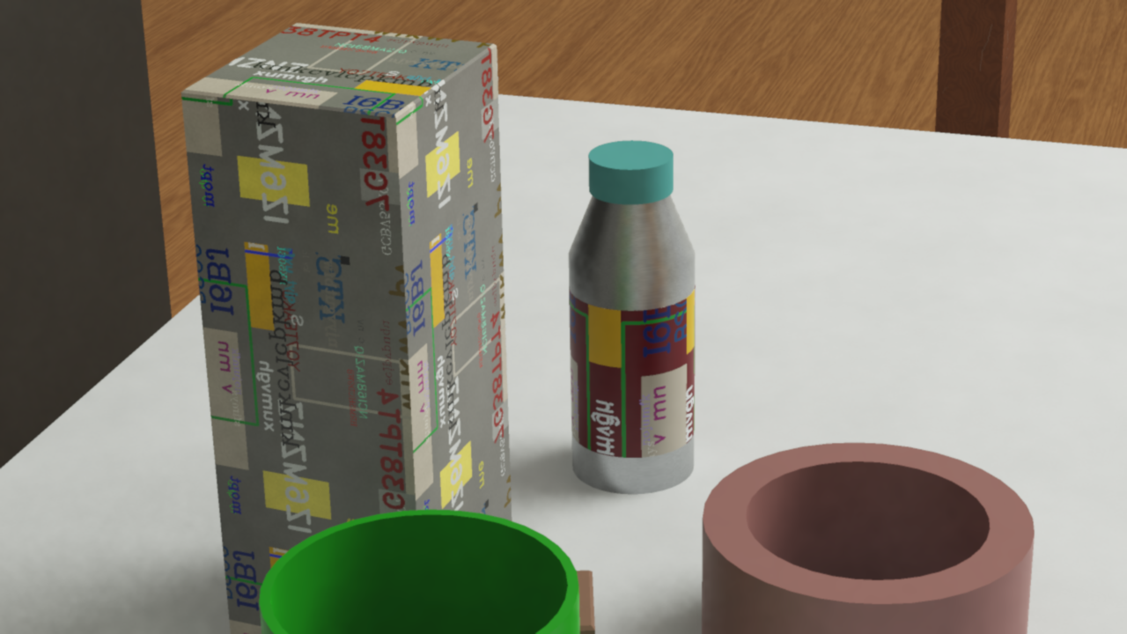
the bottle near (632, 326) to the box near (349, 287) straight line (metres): 0.161
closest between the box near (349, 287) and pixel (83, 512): box near (349, 287)
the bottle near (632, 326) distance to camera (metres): 0.813
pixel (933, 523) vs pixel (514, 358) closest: pixel (933, 523)
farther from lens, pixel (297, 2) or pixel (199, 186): pixel (297, 2)
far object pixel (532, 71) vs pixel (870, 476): pixel (532, 71)
